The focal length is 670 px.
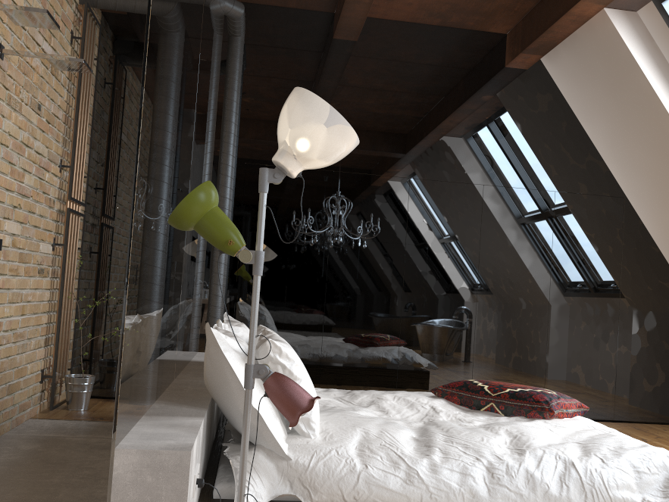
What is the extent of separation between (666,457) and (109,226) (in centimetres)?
435

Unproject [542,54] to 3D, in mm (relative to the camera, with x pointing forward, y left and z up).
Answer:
(5604, -1732, 1637)

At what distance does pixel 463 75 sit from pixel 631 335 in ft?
9.06

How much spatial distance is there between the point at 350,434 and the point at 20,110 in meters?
2.73

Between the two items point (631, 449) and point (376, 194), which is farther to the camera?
point (376, 194)

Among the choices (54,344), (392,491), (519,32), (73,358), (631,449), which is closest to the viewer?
(392,491)

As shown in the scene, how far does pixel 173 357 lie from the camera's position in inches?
124

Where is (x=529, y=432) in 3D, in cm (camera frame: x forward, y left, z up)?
(292, -85, -80)

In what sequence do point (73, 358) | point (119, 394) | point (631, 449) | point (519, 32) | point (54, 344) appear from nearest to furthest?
1. point (119, 394)
2. point (631, 449)
3. point (54, 344)
4. point (73, 358)
5. point (519, 32)

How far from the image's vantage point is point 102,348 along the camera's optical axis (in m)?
5.42

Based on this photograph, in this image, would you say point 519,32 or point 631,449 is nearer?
point 631,449

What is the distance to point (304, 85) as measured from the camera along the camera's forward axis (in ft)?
18.8

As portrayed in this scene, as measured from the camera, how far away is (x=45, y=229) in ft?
14.8

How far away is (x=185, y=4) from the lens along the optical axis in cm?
266

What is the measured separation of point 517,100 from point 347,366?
278 centimetres

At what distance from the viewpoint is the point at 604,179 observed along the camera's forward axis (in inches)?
237

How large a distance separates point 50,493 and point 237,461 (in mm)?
1104

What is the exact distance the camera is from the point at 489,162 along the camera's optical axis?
19.4 feet

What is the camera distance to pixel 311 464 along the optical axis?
2.41 meters

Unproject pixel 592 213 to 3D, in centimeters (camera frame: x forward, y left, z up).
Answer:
(599, -231, 34)

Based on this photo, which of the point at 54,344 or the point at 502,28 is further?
the point at 502,28

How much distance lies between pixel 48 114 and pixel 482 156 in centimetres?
350

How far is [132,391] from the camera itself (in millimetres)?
2073
